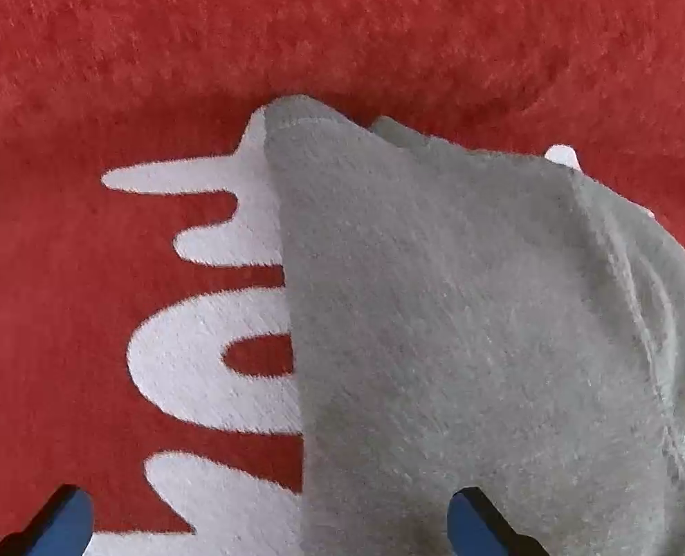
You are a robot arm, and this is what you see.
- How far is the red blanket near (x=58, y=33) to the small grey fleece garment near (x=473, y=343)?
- Roughly 20.2 cm
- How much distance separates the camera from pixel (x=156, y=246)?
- Roughly 19.4 cm
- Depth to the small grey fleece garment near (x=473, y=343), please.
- Roughly 14.7 cm
